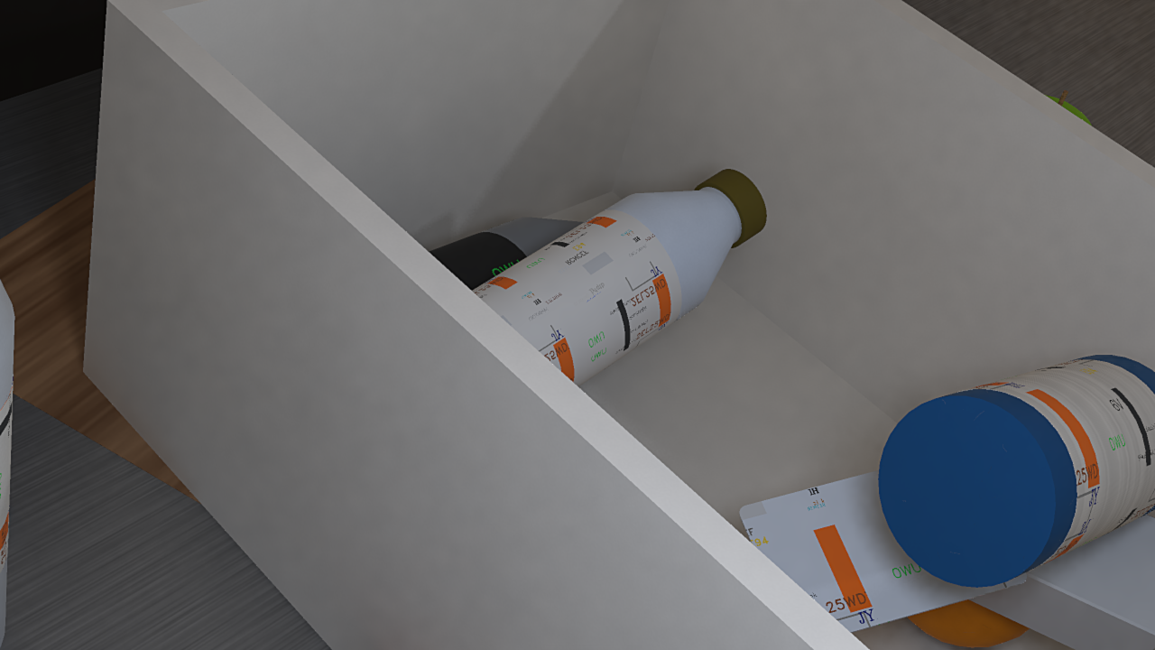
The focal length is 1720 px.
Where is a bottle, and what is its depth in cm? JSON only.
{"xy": [625, 273], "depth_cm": 64.8}
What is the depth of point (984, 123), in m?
0.684
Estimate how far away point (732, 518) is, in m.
0.697
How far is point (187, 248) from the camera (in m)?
0.588
